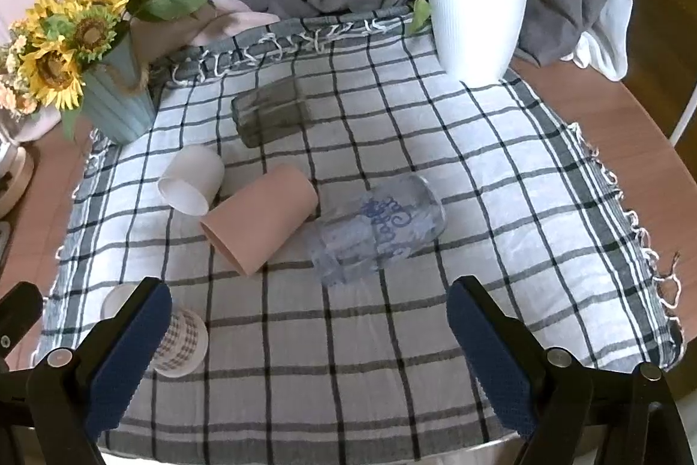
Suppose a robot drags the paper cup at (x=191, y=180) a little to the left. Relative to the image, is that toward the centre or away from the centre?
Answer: away from the centre
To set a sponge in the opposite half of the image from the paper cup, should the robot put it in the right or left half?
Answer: right
